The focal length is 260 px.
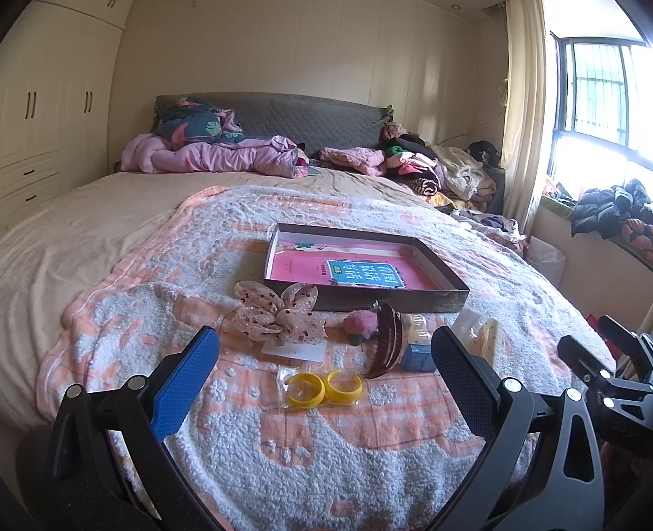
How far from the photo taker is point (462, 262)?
21.87 inches

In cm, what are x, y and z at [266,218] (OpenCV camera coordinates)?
(-15.3, -11.8, 63.6)

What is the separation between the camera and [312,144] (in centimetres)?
199.5

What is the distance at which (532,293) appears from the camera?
1.488ft

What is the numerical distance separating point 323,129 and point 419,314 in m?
2.03

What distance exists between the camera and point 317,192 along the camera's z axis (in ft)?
3.47

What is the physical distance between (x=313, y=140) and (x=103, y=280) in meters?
2.01

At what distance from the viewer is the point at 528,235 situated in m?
1.52

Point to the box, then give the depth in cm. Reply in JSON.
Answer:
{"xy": [351, 297], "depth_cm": 32.4}

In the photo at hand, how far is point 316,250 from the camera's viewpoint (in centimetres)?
50.0

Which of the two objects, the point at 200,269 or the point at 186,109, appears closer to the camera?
the point at 200,269

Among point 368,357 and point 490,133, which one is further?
point 490,133

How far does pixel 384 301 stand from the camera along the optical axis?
0.33m

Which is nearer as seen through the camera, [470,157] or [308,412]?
[308,412]

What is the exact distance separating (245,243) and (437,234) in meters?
0.56

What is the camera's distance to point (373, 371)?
0.25m

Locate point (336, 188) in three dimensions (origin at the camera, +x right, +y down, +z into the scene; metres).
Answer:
(0.049, -0.351, 1.151)

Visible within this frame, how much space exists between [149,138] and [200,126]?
375mm
